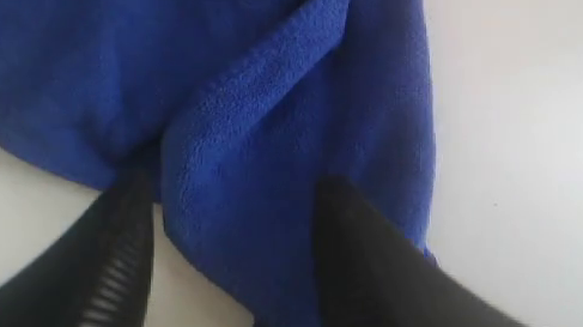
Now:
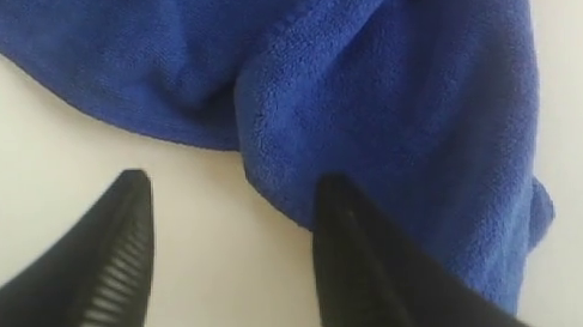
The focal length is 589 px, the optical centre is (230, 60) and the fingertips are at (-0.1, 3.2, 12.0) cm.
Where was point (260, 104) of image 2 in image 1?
[185, 158]
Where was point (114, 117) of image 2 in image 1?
[40, 160]
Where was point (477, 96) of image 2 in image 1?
[381, 166]
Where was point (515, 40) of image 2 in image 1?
[418, 120]
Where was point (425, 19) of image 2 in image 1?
[343, 92]
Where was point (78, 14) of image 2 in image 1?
[17, 53]
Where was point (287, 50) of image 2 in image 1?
[217, 108]
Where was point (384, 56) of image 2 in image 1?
[304, 124]
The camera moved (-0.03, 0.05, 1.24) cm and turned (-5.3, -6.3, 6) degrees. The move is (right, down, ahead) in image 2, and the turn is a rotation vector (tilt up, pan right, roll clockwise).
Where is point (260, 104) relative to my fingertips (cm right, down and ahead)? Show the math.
In image 1: (185, 158)
Lens distortion: small
Without the rotation = (185, 158) rotated by (5.3, 6.3, -6) degrees = (257, 103)
Shift in x = 257 - 260 = -3 px, too small to triangulate
Depth by eye ~ 20.9 cm
Right of the camera = (x - centre x) * depth / focal length = (260 - 230) * 20.9 / 589 = 1.1 cm
Down from the camera = (y - centre y) * depth / focal length = (104 - 60) * 20.9 / 589 = 1.6 cm
Offset = (right, down, depth) - fingertips = (1.1, 1.6, 20.9) - (-0.1, 3.2, 12.0) = (1.2, -1.6, 8.9) cm
Is that point where the fingertips would close? no
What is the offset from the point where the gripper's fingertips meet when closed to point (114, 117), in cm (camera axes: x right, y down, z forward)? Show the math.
In image 1: (40, 160)
Lens distortion: small
Without the rotation = (40, 160) rotated by (5.3, 6.3, -6) degrees = (119, 118)
Shift in x = 119 - 114 = 5 px, too small to triangulate
Depth by eye ~ 23.5 cm
Right of the camera = (x - centre x) * depth / focal length = (114 - 230) * 23.5 / 589 = -4.6 cm
Down from the camera = (y - centre y) * depth / focal length = (117 - 60) * 23.5 / 589 = 2.3 cm
Offset = (right, down, depth) - fingertips = (-4.6, 2.3, 23.5) - (-0.1, 3.2, 12.0) = (-4.5, -0.9, 11.5) cm
Is that point where the fingertips would close? no
